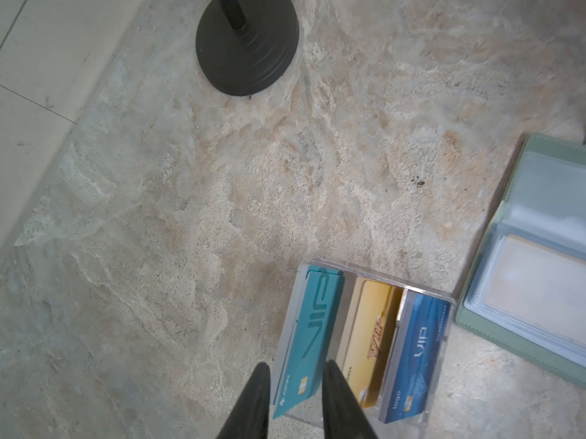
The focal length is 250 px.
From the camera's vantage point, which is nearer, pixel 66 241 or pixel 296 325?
pixel 296 325

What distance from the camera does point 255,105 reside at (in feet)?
0.89

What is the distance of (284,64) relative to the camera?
0.26 m

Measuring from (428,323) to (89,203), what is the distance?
38.6cm

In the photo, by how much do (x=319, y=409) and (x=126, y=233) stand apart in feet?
0.88

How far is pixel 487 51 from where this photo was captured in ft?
0.73

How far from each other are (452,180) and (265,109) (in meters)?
0.19

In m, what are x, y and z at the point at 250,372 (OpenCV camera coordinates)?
(-0.041, 0.139, 0.231)

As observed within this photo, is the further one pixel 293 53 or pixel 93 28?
pixel 93 28

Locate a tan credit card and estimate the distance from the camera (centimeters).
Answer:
[557,289], 17.6 centimeters

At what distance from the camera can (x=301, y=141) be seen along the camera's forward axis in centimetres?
25.3

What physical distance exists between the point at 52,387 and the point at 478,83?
543mm

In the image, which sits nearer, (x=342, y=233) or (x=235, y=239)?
(x=342, y=233)

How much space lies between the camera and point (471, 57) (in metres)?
0.23

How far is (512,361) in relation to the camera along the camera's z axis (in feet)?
0.61

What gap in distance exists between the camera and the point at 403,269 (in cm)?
21.4

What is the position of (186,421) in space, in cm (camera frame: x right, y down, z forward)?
(-10.8, 19.2, 24.0)

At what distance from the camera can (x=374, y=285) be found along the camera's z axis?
165 mm
